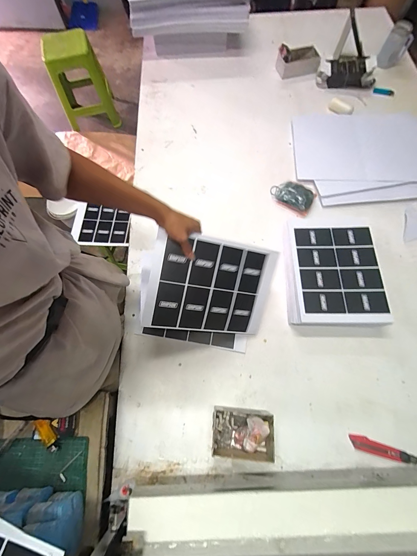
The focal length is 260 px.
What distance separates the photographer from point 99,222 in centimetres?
111.2

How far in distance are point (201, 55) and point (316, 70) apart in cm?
52.1

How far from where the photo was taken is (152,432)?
645mm

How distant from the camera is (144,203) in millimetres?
518

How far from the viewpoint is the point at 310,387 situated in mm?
688

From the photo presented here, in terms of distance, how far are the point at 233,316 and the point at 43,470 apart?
1.798 ft

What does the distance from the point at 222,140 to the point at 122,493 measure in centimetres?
115.6

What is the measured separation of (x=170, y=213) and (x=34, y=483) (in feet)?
2.129

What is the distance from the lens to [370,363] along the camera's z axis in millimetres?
710

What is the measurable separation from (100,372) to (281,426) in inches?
18.53

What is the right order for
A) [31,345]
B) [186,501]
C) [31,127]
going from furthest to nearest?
[186,501] → [31,345] → [31,127]

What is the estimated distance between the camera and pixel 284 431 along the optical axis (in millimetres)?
652

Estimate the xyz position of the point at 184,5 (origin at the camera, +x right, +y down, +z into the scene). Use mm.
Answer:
(-94, -1044, 1003)

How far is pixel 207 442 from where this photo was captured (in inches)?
24.99

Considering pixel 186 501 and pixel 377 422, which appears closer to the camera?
pixel 186 501

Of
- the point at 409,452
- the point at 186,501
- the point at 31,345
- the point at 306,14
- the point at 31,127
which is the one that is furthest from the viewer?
the point at 306,14

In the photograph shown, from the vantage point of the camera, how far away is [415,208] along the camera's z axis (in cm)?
88.9

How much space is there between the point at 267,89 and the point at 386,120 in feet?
1.576

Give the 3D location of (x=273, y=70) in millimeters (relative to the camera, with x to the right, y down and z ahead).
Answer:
(284, -902, 1143)

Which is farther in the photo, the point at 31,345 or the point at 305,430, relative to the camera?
the point at 305,430

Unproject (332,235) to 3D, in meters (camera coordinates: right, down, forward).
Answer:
(0.371, -0.126, 0.783)

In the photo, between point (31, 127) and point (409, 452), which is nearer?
point (31, 127)

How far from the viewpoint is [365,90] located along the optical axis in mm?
1091
